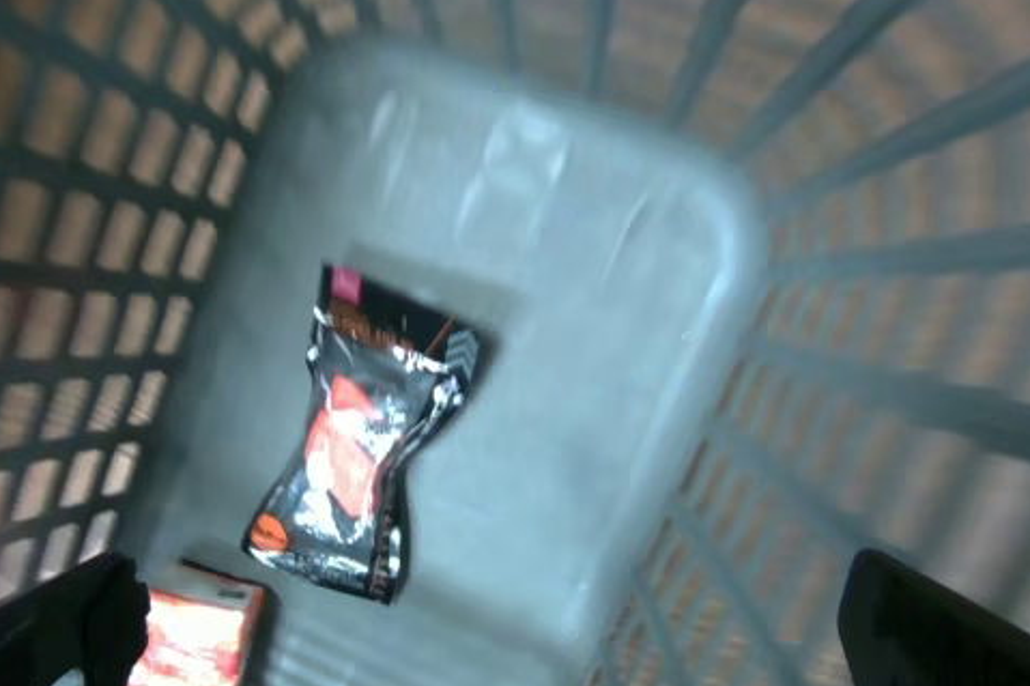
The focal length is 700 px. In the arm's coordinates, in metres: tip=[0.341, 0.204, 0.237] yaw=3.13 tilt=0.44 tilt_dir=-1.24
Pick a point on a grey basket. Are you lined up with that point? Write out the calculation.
Grey basket: pixel (930, 91)
Where the gripper would land: (568, 393)
Offset right in the image ≈ 0.090 m
Offset up in the image ≈ 0.089 m
Image right, in the arm's axes = (cos(yaw), sin(yaw)) = (cos(3.13), sin(3.13)) = (-1.000, 0.012)
Image up, in the arm's axes = (-sin(yaw), cos(yaw)) = (-0.012, -1.000)
Move = offset right · image right + offset up · image up = 0.090 · (-1.000, 0.012) + 0.089 · (-0.012, -1.000) = (-0.091, -0.088) m
Goal = tip + move = (0.341, 0.204) + (-0.091, -0.088) = (0.250, 0.116) m
Length of the move = √((-0.091)² + (-0.088)²) = 0.127 m
Lined up (within 0.02 m)? 0.127 ≥ 0.02, so no
